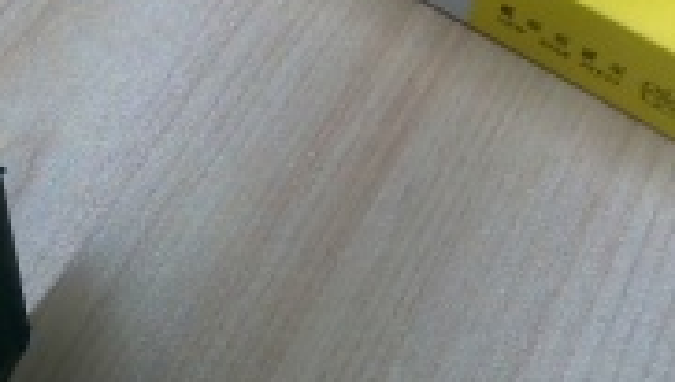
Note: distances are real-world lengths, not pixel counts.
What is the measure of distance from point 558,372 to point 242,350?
3.7cm

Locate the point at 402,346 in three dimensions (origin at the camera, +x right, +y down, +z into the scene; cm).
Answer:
(0.8, 1.9, 9.5)

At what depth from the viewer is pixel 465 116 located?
10.7 centimetres

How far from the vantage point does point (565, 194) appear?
3.99 inches

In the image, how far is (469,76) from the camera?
10.9cm

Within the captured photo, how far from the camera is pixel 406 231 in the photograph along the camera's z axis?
10.1 centimetres

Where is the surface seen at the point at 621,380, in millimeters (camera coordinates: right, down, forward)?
(33, 22, 91)

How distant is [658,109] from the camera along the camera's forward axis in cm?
10.1

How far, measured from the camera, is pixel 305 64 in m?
0.111

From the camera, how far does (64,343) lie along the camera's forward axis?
0.095 meters

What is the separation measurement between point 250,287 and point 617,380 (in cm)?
4.5

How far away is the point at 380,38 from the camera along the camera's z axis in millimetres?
112

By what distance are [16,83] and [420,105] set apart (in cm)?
5.4

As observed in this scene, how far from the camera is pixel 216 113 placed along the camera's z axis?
0.353 feet

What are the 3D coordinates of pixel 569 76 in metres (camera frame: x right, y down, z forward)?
(0.031, -0.015, 0.106)

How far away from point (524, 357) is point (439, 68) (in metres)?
0.041

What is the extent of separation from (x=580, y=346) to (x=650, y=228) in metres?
0.018
